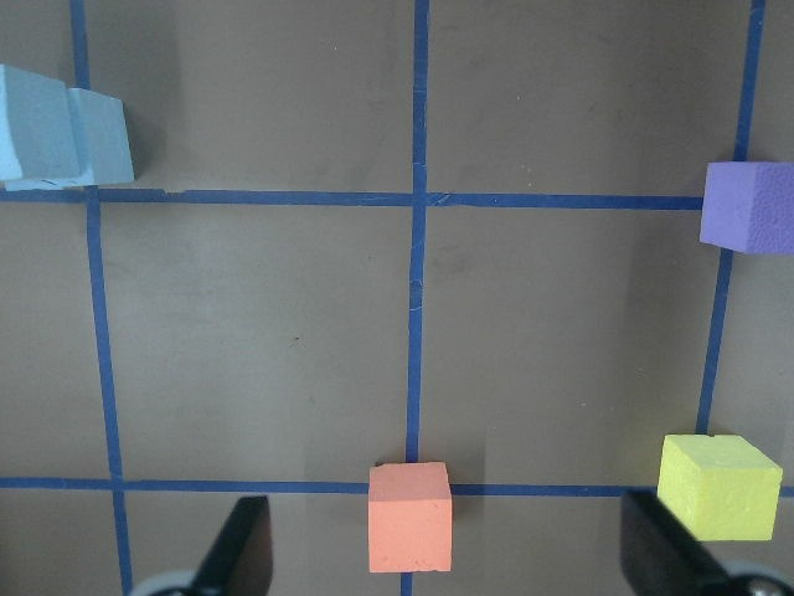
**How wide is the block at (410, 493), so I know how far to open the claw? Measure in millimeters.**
That'd be about 58 millimeters.

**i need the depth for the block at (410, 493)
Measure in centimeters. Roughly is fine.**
Depth: 42 centimeters.

